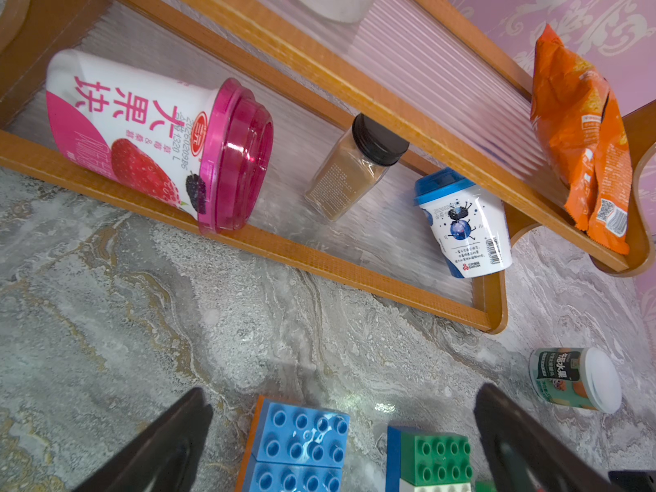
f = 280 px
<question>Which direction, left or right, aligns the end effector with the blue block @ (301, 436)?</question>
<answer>left</answer>
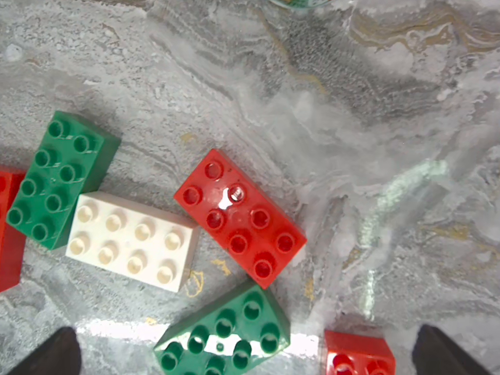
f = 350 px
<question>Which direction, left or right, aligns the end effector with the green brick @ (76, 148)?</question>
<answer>left</answer>
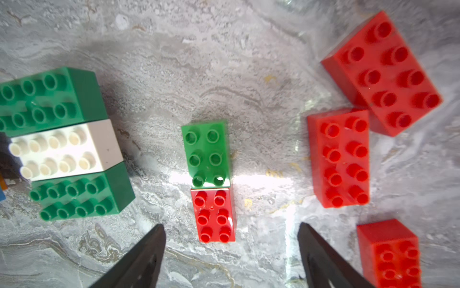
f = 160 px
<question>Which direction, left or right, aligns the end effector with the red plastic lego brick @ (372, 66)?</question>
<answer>right</answer>
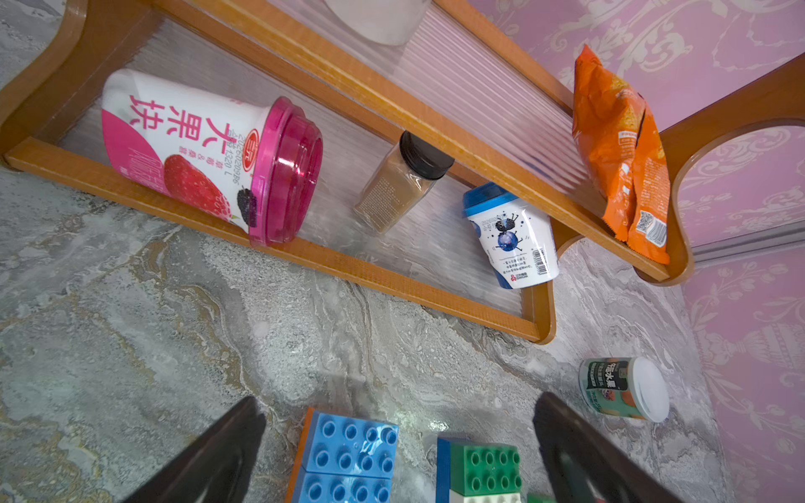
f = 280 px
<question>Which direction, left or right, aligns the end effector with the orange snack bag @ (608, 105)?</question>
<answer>right</answer>
